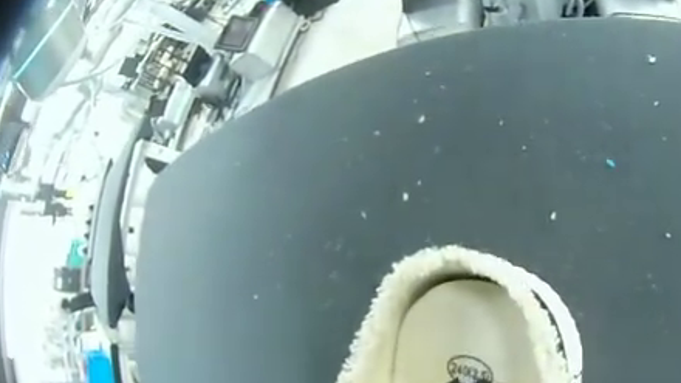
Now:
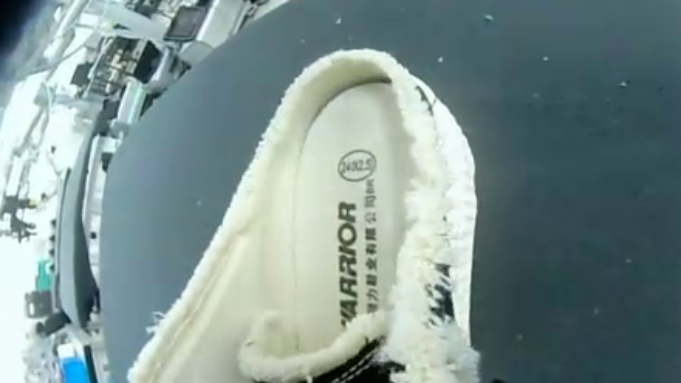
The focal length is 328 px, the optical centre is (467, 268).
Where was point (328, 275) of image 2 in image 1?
out of view
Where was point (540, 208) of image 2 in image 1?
out of view
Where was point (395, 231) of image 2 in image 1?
out of view
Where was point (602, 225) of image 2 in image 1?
out of view
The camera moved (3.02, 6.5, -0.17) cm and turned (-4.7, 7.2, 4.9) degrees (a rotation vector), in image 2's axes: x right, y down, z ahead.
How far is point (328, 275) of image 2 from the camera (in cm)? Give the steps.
In image 1: out of view, so can't triangulate
Depth ≈ 10.7 cm
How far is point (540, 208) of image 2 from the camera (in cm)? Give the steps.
In image 1: out of view, so can't triangulate
Depth ≈ 12.8 cm
